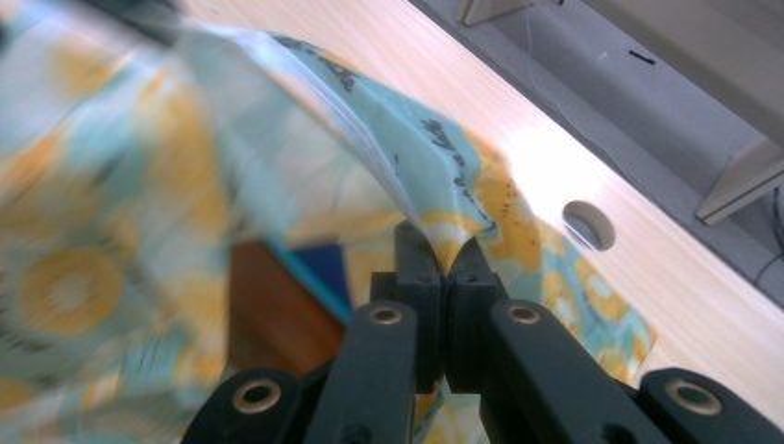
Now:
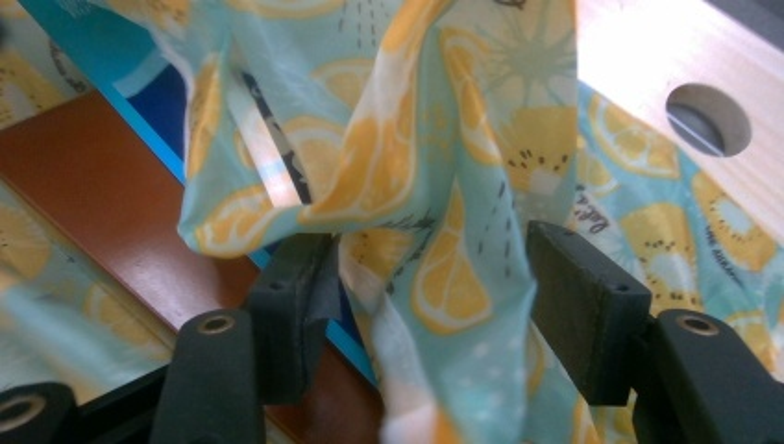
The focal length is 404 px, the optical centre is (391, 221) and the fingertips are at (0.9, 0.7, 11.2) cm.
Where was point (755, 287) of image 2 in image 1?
[614, 331]
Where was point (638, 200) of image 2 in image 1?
[542, 267]
